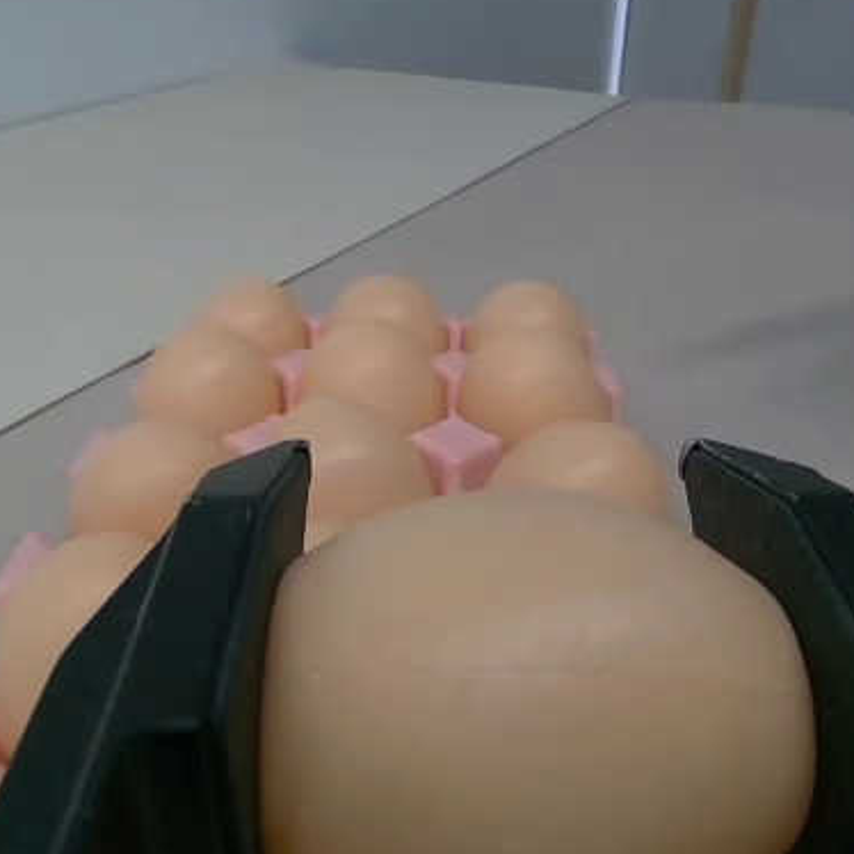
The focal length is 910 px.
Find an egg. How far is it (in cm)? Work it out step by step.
Position in the image: (540, 706)
Edges: (266, 716), (811, 716)
Size in the image = 811 − 266 = 545 px
Physical size ≈ 4.2 cm
Depth = focal length × physical size / size in the image = 910 × 4.2 / 545 = 7.0 cm
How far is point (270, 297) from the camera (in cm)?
27.5
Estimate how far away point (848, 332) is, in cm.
34.1
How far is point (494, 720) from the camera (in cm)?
6.4
